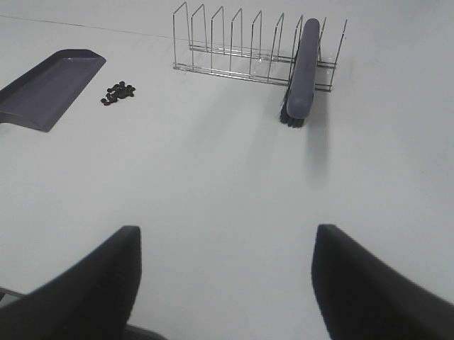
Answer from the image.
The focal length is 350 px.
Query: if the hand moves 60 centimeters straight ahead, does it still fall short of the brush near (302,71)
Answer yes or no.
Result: no
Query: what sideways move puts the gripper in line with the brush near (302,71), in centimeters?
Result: 10.8 centimeters right, approximately.
